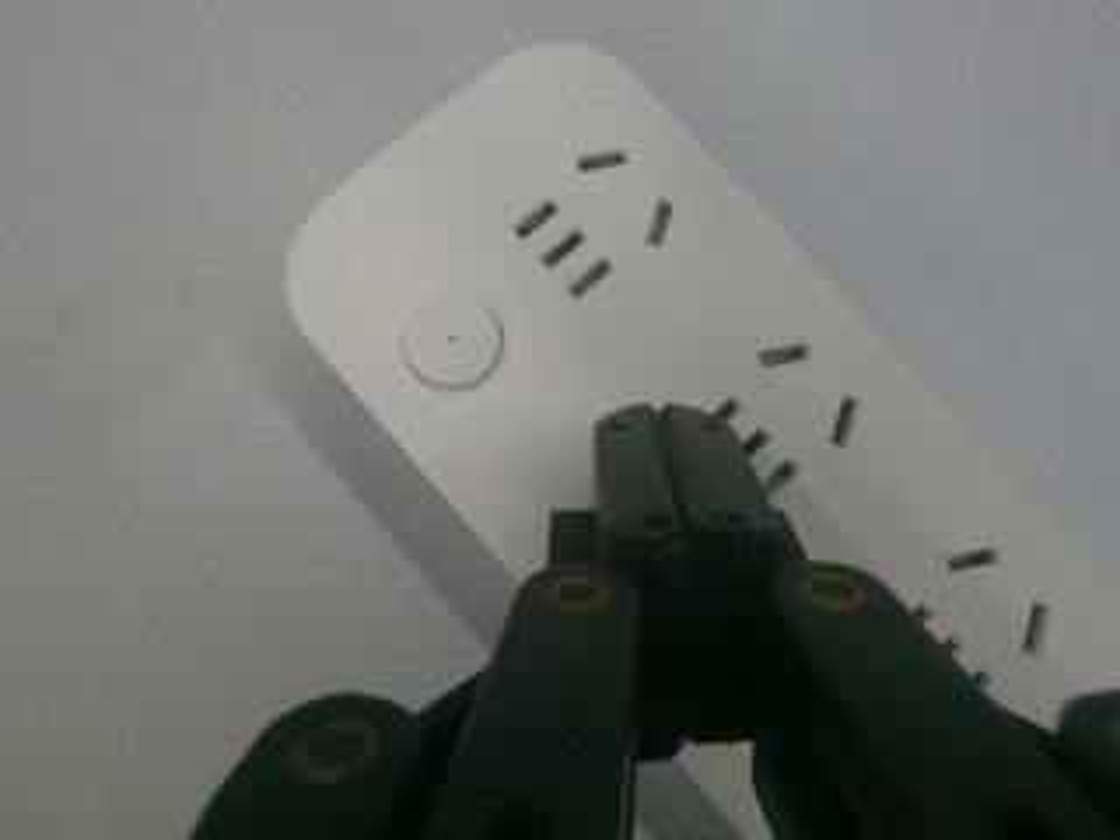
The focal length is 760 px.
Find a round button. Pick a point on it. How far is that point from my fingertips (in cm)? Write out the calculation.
Where the fingertips would meet: pixel (633, 464), depth ~ 11.2 cm
Round button: pixel (453, 337), depth ~ 11.5 cm
Forward = object depth - fingertip depth = 11.5 - 11.2 = 0.3 cm
Right of the fingertips ~ -2.7 cm
Down from the fingertips ~ -1.9 cm
Straight-line distance = sqrt(forward**2 + right**2 + down**2) = sqrt(0.3**2 + (-2.7)**2 + (-1.9)**2) = 3.3 cm
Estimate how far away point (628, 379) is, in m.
0.115
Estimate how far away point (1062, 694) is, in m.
0.111
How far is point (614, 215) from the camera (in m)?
0.118
